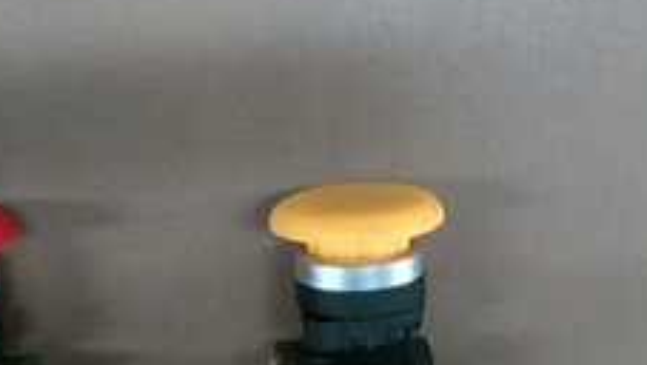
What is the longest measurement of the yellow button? 1.5 in
